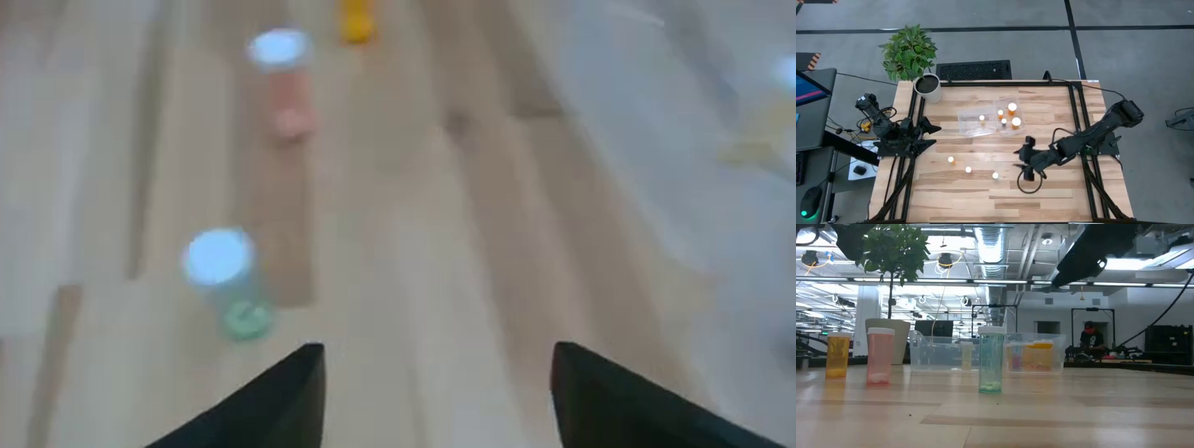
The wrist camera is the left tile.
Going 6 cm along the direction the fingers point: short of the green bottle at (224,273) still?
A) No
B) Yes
B) Yes
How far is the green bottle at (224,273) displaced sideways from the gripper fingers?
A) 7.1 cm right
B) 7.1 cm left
B) 7.1 cm left
